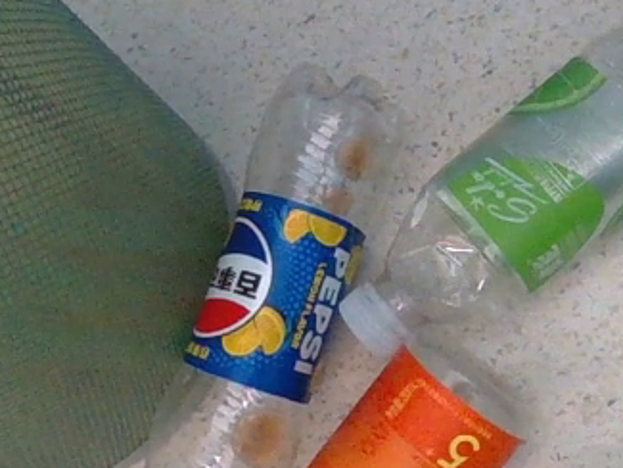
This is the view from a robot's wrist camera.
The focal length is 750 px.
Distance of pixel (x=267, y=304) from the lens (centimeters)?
Around 30.0 centimeters.

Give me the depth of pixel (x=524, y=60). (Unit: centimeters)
That's 35.1 centimeters.

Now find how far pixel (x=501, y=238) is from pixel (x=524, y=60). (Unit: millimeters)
116 millimeters

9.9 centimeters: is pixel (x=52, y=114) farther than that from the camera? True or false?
True.

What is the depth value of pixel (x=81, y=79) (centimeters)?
Its depth is about 26.3 centimeters.

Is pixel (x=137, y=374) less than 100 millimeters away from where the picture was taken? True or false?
False.

